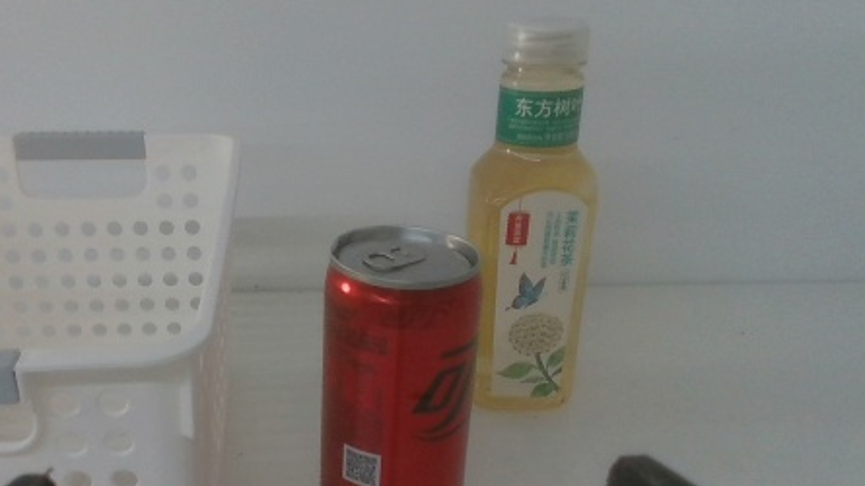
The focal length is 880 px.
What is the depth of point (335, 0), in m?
0.562
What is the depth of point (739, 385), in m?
0.520
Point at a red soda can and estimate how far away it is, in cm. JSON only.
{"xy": [395, 420], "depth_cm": 30.5}
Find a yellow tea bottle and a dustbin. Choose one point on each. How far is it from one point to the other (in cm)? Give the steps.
Yellow tea bottle: pixel (537, 226), depth ≈ 43.1 cm
Dustbin: pixel (123, 286), depth ≈ 52.6 cm
Gap in the image plane ≈ 22.5 cm
Depth gap = 52.6 - 43.1 = 9.5 cm
Straight-line distance = √(gap in the image plane² + depth gap²) = √(22.5² + 9.5²) = 24.4 cm
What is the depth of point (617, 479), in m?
0.113
